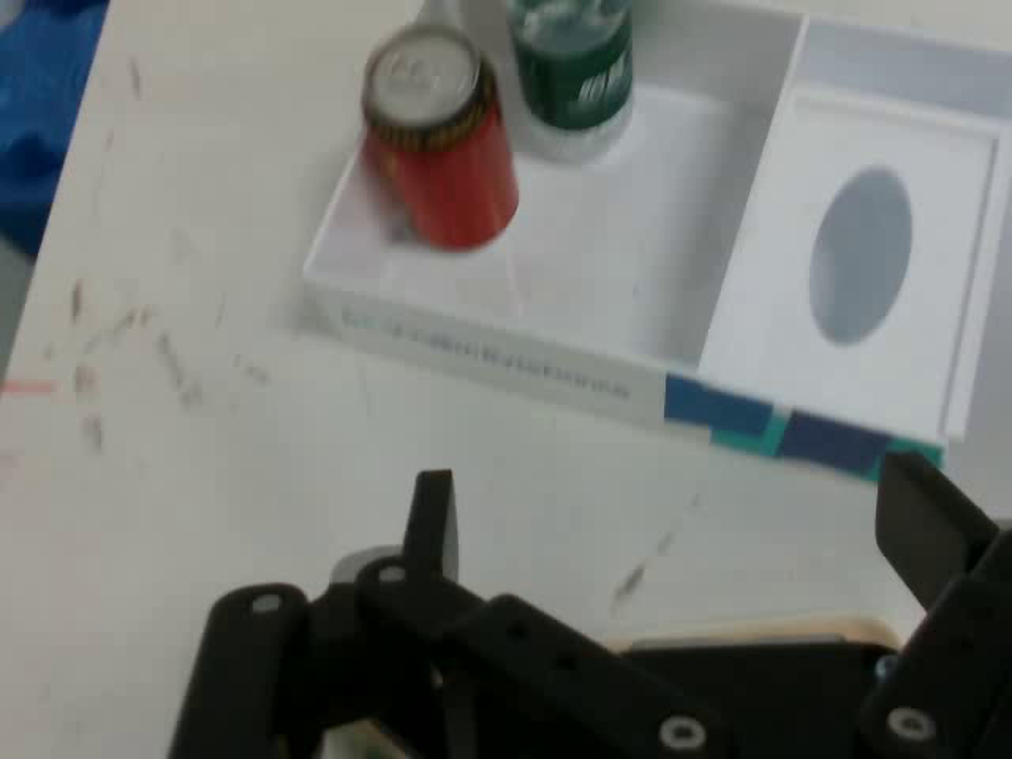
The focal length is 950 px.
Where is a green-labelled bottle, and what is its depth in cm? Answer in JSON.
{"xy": [568, 71], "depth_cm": 44.9}
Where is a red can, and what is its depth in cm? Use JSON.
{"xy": [440, 139], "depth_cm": 42.0}
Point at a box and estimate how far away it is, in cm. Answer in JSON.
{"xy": [524, 356], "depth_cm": 45.2}
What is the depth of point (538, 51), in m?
0.441
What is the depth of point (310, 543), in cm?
48.4
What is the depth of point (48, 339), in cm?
53.7
